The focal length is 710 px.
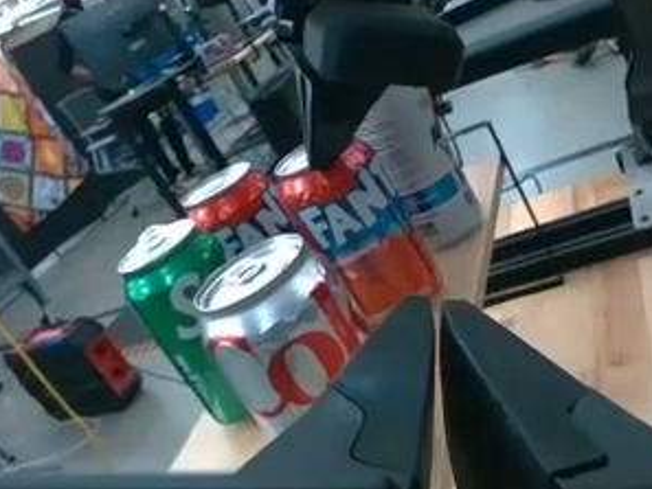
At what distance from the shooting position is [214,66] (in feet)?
14.99

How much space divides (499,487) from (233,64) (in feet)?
15.87

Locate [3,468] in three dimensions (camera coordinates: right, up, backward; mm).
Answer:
(-1328, -921, -3068)

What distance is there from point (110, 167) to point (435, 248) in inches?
191.59

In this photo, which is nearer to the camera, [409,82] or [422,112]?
[409,82]

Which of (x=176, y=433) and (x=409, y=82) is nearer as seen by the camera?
(x=409, y=82)

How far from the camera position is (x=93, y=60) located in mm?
4044

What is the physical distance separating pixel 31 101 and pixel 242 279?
5152 millimetres

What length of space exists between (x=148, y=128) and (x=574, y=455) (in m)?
4.39

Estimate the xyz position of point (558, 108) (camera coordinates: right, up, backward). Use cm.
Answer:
(108.4, 63.4, -321.4)

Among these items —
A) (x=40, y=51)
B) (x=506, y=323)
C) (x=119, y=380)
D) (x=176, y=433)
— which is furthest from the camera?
(x=40, y=51)

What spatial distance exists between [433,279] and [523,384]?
1.318 ft

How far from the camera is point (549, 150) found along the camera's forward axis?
2.89 metres

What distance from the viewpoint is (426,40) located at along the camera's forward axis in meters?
0.28

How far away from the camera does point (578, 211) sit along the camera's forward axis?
71.4 centimetres

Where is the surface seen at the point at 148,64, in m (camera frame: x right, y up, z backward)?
(-1.037, 1.061, -4.186)

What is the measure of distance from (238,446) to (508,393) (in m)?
0.38

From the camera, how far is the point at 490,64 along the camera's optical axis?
3.348 ft

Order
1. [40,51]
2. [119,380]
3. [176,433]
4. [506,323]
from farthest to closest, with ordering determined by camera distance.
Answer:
[40,51] > [119,380] > [176,433] > [506,323]

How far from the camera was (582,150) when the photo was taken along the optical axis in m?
2.74

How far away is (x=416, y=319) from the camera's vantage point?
0.317ft

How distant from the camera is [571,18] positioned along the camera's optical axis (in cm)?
92.6

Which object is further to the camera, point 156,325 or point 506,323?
point 506,323
